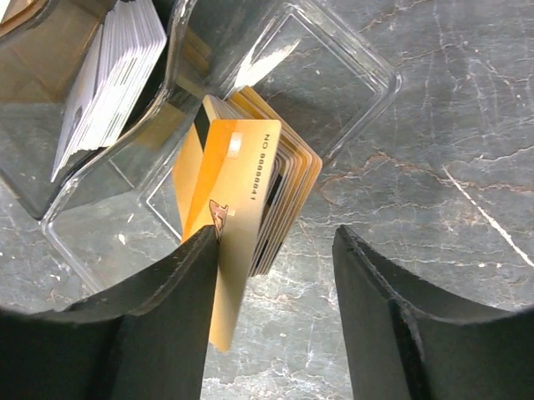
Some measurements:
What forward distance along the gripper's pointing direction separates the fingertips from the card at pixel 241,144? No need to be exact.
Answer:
The forward distance from the fingertips along the gripper's axis to the card at pixel 241,144 is 1 in.
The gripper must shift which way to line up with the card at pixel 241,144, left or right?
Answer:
In the photo, the card at pixel 241,144 is found to the left of the gripper.
